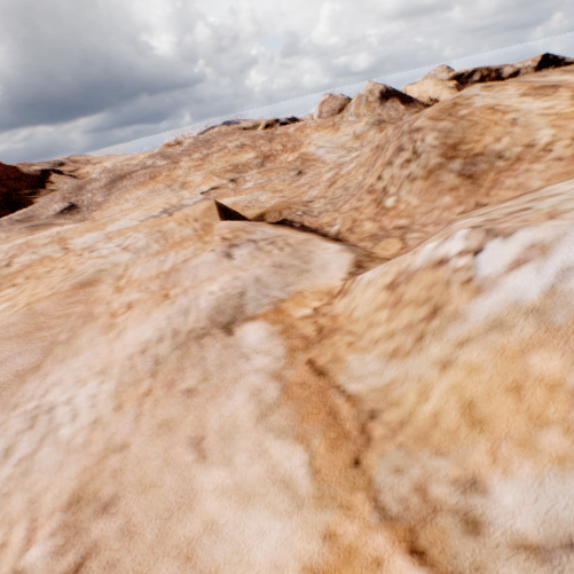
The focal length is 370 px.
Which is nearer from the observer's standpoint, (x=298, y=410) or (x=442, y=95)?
(x=298, y=410)

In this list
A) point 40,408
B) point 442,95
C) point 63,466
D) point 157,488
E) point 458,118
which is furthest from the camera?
point 442,95

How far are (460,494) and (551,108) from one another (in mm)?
6296

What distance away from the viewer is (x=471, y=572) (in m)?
1.87

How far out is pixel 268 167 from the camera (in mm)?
18513

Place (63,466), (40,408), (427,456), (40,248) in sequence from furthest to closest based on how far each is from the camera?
1. (40,248)
2. (40,408)
3. (63,466)
4. (427,456)

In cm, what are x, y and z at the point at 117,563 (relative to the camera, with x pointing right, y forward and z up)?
(-101, 222, -164)

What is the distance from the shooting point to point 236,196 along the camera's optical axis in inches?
524

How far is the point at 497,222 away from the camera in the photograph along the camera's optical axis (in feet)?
10.1

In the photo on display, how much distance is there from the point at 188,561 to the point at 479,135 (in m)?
6.66

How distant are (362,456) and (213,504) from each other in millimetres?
1033

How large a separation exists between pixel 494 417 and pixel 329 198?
24.8 feet

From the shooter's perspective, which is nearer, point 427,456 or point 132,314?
point 427,456

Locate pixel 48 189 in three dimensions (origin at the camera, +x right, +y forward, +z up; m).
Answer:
(-20.67, 31.65, 8.49)

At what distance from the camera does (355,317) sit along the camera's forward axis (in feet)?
12.1

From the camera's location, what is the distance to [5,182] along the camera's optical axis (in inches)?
1140

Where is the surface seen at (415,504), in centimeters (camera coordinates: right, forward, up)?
(73, 212, -124)

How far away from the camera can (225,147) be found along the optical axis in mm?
22502

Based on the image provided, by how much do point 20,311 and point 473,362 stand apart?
5.87 metres

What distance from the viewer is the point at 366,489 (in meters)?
2.24

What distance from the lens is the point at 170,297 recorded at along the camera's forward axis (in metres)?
4.95

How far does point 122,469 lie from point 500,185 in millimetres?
5669

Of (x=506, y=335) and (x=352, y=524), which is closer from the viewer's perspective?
(x=352, y=524)
